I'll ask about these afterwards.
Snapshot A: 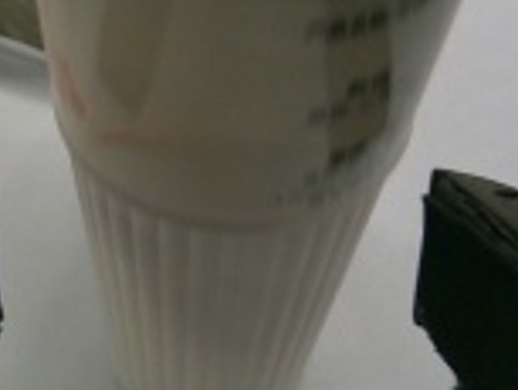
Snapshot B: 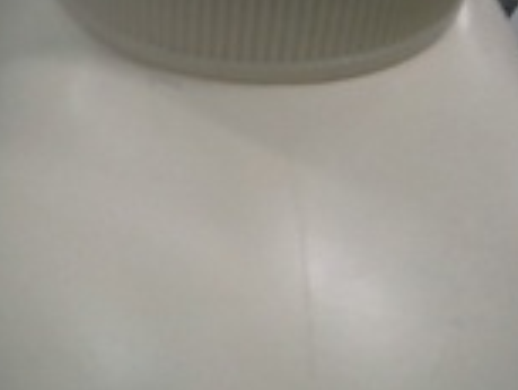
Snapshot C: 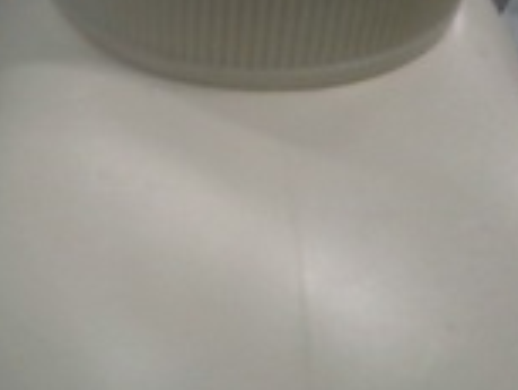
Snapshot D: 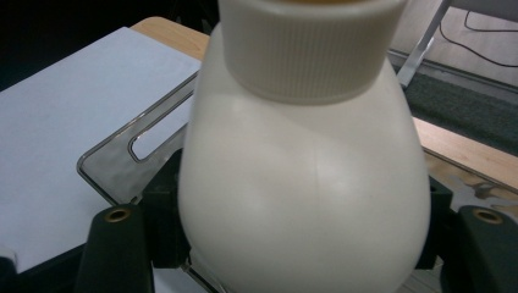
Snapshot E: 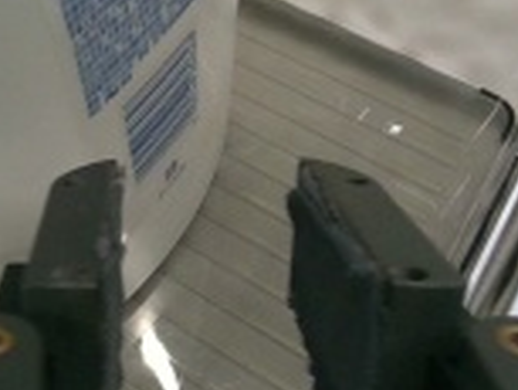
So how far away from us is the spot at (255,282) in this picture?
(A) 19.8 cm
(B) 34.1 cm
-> (A)
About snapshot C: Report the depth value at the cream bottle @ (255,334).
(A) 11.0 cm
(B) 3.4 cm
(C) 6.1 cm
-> (C)
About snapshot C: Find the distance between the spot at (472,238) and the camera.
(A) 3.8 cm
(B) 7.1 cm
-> (B)
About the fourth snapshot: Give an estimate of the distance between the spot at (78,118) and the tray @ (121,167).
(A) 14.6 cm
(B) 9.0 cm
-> (A)
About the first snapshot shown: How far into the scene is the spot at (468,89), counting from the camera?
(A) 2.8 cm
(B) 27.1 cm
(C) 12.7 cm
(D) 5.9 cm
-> (B)
